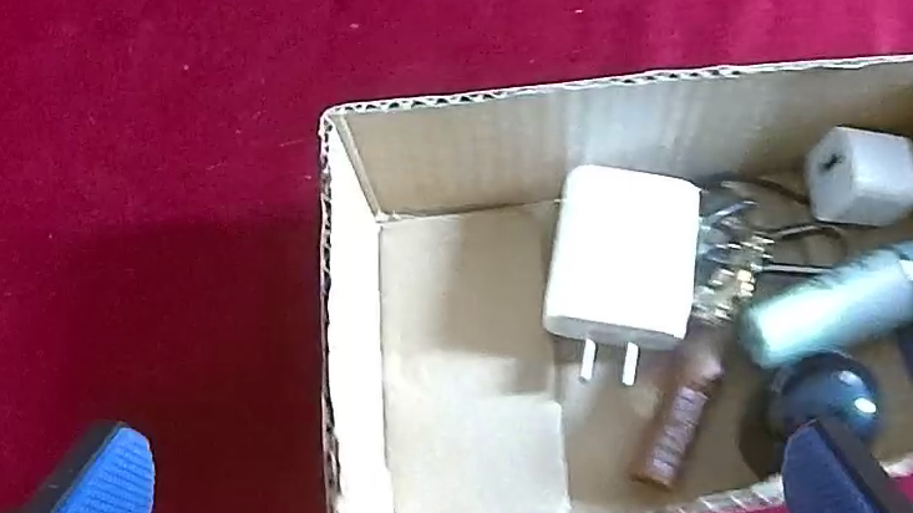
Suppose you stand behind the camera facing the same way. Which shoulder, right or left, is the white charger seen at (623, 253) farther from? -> Left.
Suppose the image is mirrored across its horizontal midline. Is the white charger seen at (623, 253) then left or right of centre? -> Right.
